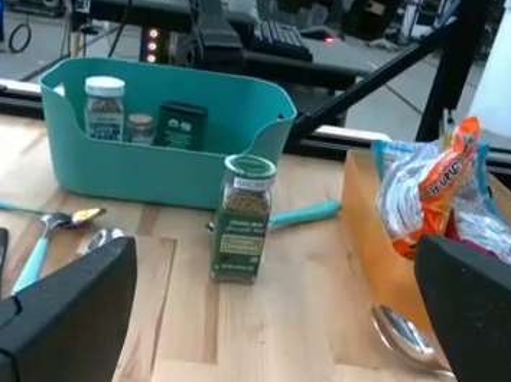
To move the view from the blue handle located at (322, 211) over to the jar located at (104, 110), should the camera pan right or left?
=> left
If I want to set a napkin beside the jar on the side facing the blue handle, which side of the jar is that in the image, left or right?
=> right
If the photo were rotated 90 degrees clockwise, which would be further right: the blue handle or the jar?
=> the jar
